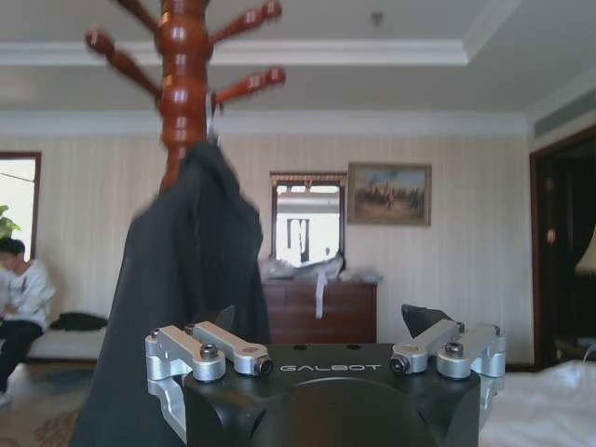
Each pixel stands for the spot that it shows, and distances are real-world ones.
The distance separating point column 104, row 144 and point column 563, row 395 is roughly 4.1 m.
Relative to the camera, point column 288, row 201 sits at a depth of 3.6 m.
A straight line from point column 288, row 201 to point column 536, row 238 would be 2.4 m long.
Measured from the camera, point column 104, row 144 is 3.8 m away.
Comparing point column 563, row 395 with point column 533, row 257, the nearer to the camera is point column 563, row 395.
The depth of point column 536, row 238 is 3.5 m.
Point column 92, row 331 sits 3.2 m from the camera.
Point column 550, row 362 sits 3.4 m from the camera.
